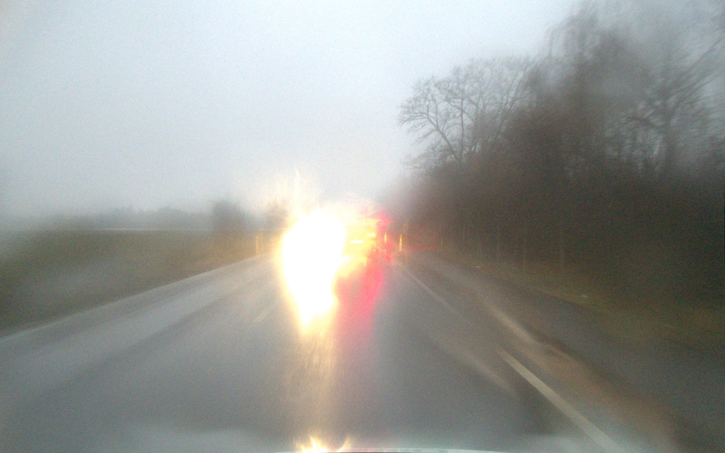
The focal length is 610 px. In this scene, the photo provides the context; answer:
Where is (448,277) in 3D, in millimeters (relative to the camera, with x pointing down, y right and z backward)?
(1621, 2518, -19106)

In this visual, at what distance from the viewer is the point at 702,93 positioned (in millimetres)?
17471

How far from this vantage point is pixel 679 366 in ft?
26.0

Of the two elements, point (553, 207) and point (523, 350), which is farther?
point (553, 207)

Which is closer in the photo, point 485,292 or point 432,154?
point 485,292

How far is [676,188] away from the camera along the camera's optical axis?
1467 centimetres

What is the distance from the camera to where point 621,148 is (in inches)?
846

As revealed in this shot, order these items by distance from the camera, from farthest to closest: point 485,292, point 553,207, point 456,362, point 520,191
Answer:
point 520,191, point 553,207, point 485,292, point 456,362

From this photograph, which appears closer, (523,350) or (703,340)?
(523,350)

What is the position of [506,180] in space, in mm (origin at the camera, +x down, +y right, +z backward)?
(-1697, 5844, -25747)

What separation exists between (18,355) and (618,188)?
14554 mm

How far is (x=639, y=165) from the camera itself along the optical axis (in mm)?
19211

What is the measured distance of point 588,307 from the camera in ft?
44.9

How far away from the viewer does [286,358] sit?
7.15 metres

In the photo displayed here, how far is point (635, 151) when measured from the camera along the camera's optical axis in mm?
19113

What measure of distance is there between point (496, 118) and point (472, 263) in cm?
706

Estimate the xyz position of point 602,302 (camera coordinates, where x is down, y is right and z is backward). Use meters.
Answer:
(1.77, 5.51, -14.33)

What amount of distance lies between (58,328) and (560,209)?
61.1 feet

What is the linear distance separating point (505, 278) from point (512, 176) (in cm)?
613

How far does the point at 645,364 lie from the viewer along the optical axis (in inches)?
308

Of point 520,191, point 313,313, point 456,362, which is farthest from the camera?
point 520,191

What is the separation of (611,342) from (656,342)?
97 centimetres

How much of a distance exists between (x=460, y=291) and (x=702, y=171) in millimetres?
6326
